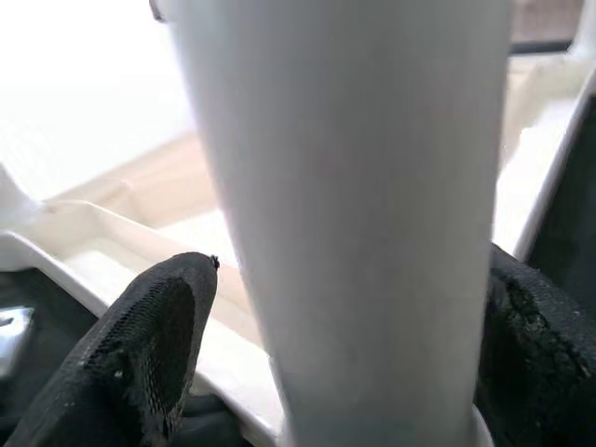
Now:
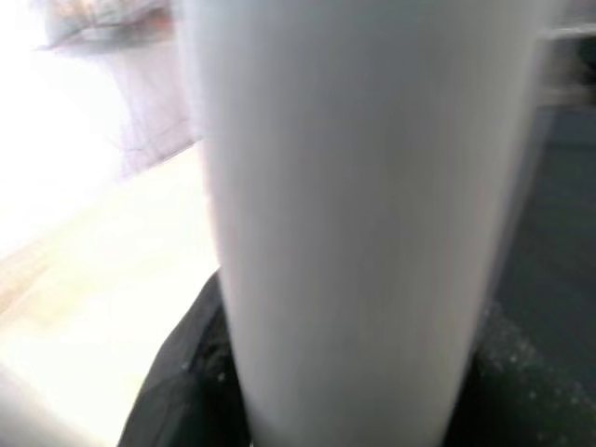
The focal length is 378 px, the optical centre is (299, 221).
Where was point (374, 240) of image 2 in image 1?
out of view
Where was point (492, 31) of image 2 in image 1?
out of view
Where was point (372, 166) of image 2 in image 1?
out of view
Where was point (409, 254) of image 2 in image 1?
out of view
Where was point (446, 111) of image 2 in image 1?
out of view
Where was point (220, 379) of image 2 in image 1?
on the gripper
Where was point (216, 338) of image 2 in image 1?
on the gripper
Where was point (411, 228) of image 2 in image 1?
out of view
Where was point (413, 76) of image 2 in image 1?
out of view
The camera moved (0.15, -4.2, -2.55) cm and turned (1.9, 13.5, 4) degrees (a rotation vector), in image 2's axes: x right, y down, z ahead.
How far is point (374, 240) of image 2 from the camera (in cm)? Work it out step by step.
Same point in image 1: out of view, so can't triangulate
Depth ≈ 4.9 cm
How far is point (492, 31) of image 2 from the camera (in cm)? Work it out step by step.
Same point in image 1: out of view, so can't triangulate
Depth ≈ 4.0 cm
